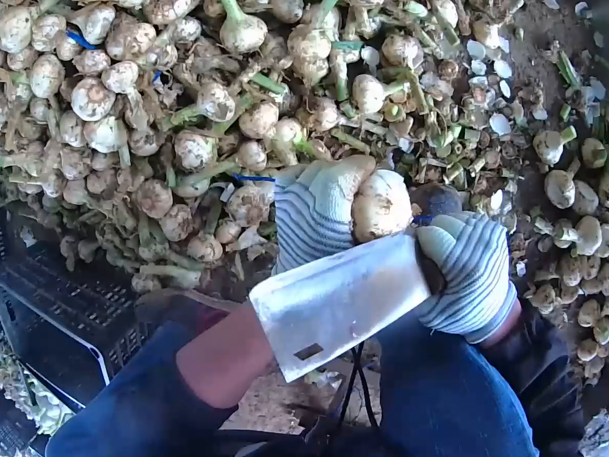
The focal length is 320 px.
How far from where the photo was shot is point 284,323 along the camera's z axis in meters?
0.15

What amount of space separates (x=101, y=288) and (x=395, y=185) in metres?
0.66

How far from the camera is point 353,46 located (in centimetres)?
38.1

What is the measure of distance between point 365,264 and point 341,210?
3.7 cm

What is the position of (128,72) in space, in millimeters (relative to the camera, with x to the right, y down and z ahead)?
(-181, -170, 268)

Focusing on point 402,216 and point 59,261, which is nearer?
point 402,216

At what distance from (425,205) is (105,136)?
1.371ft

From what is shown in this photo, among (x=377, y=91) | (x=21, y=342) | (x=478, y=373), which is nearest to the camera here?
(x=478, y=373)

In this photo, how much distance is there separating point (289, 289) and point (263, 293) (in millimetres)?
14

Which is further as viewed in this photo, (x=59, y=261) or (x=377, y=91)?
(x=59, y=261)

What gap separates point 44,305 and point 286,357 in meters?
0.61

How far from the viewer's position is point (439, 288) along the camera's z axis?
0.706ft

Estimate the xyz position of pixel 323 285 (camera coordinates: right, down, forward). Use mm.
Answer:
(10, 31, 168)

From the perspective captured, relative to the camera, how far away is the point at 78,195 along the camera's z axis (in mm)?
418

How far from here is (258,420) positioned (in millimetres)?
747

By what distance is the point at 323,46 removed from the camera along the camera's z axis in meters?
0.35

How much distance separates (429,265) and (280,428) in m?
0.75

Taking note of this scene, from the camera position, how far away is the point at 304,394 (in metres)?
0.68

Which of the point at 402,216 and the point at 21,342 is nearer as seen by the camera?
the point at 402,216

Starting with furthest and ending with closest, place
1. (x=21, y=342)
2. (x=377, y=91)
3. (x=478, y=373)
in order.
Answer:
(x=21, y=342), (x=377, y=91), (x=478, y=373)

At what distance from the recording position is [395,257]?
8.10 inches

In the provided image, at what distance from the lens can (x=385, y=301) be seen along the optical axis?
0.19 metres

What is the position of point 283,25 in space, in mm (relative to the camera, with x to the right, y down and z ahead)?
(-22, -291, 386)
